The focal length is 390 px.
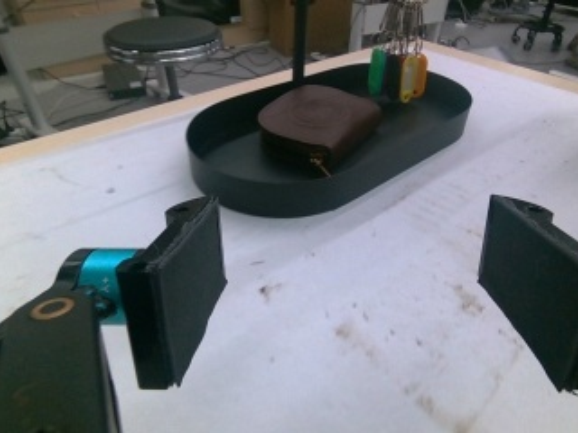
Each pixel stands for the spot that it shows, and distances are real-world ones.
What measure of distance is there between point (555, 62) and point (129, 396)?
3.289 metres

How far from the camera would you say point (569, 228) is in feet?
0.871

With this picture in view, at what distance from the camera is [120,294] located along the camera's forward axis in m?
0.074

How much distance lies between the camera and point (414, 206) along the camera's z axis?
287 millimetres

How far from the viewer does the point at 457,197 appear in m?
0.294

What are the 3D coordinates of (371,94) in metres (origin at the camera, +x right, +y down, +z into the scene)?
(0.096, -0.142, 0.449)

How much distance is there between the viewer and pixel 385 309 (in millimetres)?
214

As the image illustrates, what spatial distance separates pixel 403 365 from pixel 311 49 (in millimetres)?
2627

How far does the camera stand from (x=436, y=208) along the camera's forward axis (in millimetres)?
285

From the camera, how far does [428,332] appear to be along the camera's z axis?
0.202 metres

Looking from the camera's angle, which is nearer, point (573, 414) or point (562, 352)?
point (562, 352)

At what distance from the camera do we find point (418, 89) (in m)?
0.413

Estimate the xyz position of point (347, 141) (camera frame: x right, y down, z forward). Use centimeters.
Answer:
(5.0, -6.3, 32.6)

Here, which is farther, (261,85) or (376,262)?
(261,85)

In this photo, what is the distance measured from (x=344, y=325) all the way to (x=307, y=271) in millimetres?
44

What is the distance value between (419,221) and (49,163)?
0.302 metres

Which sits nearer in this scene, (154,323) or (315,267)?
(154,323)

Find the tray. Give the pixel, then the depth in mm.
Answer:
(313, 204), 274 mm
